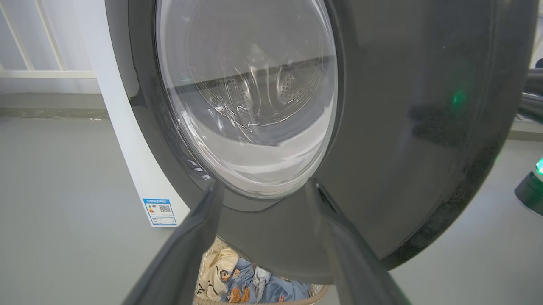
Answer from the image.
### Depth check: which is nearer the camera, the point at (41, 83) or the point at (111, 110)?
The point at (111, 110).

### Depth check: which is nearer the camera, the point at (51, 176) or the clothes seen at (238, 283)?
The clothes seen at (238, 283).

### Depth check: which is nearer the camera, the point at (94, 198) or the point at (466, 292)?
The point at (466, 292).

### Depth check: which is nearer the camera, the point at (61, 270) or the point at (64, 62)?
The point at (61, 270).

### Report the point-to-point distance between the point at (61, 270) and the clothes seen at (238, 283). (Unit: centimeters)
About 43.4 centimetres.

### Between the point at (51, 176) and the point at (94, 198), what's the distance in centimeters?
About 26.1 centimetres.

